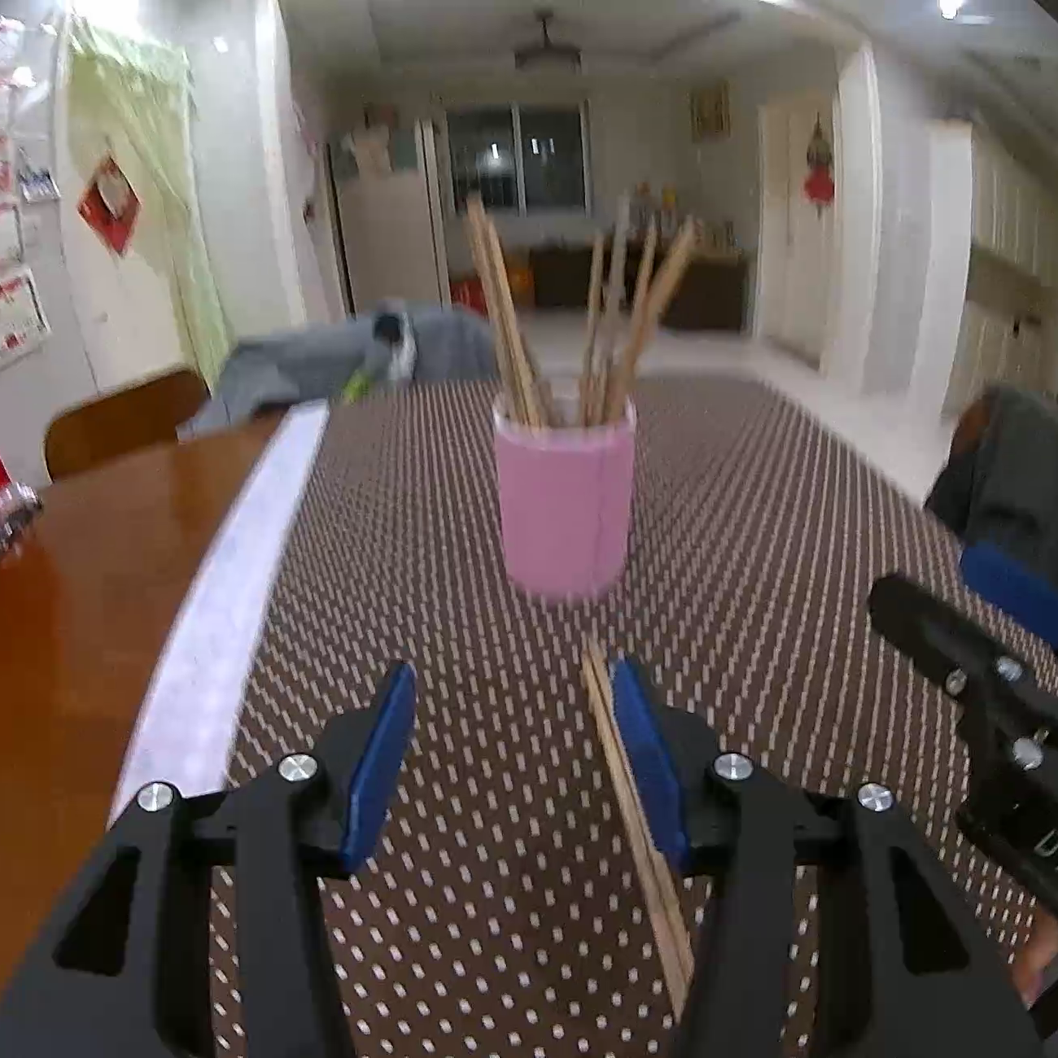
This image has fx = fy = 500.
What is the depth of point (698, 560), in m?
0.338
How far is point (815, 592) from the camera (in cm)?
30.2
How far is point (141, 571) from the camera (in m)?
0.370
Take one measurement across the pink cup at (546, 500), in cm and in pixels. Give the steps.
Real size ≈ 7.7 cm
Endpoints: (499, 501), (630, 500)
Size in the image = √((630 − 499)² + (501 − 500)²) = 131 px
